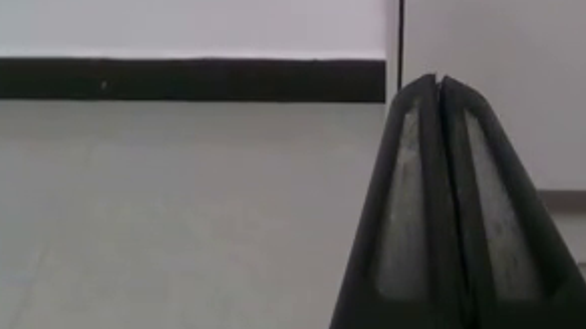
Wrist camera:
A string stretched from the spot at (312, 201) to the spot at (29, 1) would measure 35.7 centimeters.
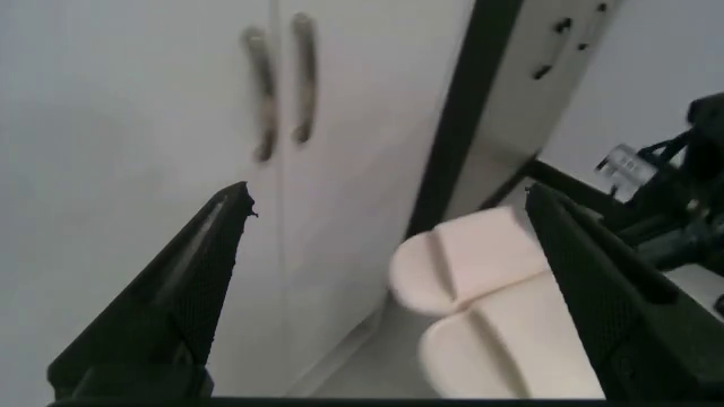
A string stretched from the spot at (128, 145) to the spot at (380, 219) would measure 23.6 centimeters.
